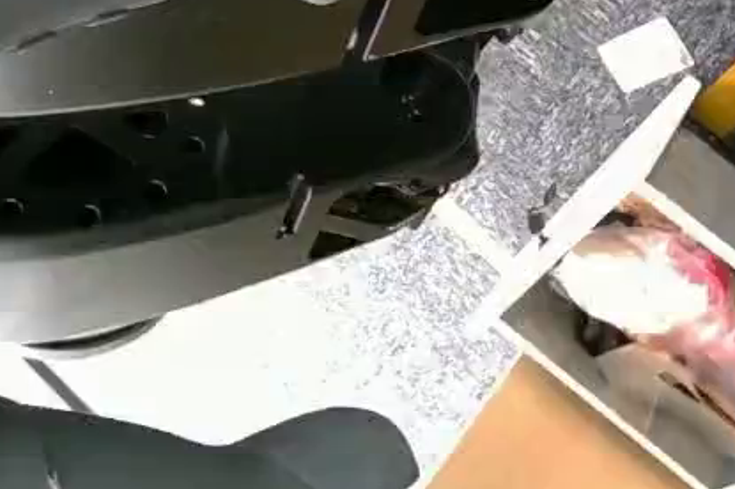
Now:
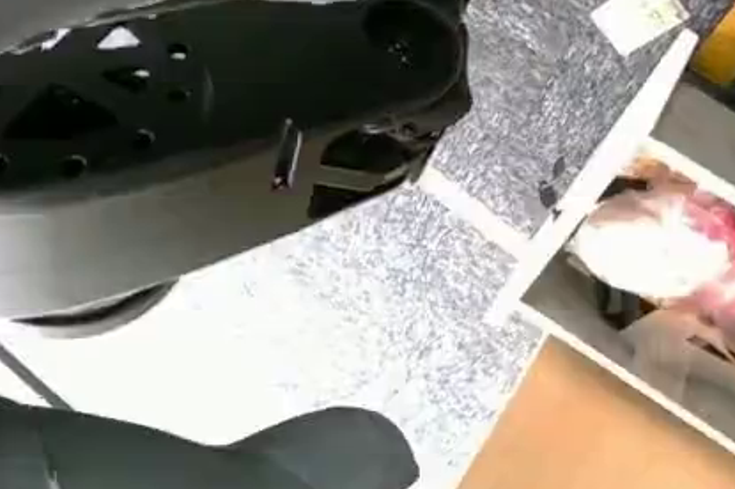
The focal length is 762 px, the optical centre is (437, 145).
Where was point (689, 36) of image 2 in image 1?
[692, 82]
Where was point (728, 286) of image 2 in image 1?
[704, 328]
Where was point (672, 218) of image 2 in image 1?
[655, 256]
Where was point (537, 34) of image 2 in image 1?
[542, 61]
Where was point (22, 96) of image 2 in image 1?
[39, 140]
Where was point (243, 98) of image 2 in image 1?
[257, 150]
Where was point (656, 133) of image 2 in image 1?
[650, 178]
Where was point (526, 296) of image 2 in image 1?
[506, 315]
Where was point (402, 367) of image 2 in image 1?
[374, 361]
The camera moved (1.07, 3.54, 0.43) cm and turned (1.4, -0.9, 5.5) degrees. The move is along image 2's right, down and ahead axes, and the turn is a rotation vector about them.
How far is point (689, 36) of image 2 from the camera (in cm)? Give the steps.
In image 1: (692, 82)
Lens distortion: small
Without the rotation = (692, 82) rotated by (-1.4, 0.9, -5.5) degrees = (698, 76)
Disparity in y = 76 - 36 = 40 px
Pixels from centre = 76 - 145 = -69 px
Depth = (focal length * move down - pixels from centre * move ahead) / disparity = (762 * 3.54 - (-69) * 0.43) / 40 = (2697.48 - (-29.67)) / 40 = 2727.15 / 40 = 68.2 cm
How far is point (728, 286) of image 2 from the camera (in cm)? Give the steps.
In image 1: (704, 328)
Lens distortion: small
Without the rotation = (704, 328) rotated by (-1.4, 0.9, -5.5) degrees = (737, 322)
Disparity in y = 322 - 286 = 36 px
Pixels from centre = 322 - 145 = 177 px
Depth = (focal length * move down - pixels from centre * move ahead) / disparity = (762 * 3.54 - 177 * 0.43) / 36 = (2697.48 - 76.11) / 36 = 2621.37 / 36 = 72.8 cm
